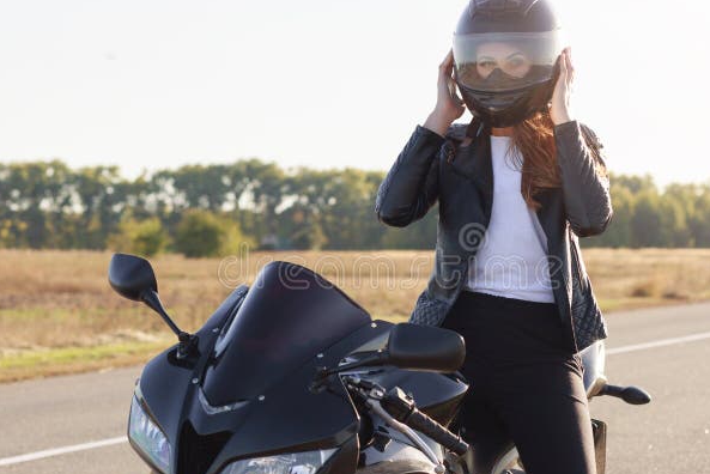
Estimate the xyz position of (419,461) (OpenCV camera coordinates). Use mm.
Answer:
(165, 573, 2569)

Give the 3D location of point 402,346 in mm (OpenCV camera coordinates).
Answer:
(108, 248, 2282)

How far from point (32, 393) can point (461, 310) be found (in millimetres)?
7527

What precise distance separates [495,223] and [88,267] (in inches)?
1759

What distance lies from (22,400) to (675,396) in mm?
6048

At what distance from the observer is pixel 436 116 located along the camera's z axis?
126 inches

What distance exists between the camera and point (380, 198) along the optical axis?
3276 millimetres

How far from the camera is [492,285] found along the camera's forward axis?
321 cm

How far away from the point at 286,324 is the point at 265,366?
0.14 metres

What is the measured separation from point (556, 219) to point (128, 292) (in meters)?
1.31

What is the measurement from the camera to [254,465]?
2.28 metres

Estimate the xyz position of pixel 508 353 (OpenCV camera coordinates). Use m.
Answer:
(0.48, 0.36, 3.14)

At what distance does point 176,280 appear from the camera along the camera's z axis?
43027 millimetres

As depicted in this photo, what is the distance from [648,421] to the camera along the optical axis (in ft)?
26.9

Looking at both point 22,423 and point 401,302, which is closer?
point 22,423

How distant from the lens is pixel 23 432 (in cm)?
781

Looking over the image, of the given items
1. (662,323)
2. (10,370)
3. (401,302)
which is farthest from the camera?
(401,302)

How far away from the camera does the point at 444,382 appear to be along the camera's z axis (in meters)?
2.71

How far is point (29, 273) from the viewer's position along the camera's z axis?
37.1 meters

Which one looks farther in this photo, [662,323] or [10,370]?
[662,323]

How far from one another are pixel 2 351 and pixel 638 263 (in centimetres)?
4548

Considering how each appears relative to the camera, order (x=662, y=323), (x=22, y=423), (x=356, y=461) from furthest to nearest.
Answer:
(x=662, y=323), (x=22, y=423), (x=356, y=461)

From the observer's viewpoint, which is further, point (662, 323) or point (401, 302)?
point (401, 302)
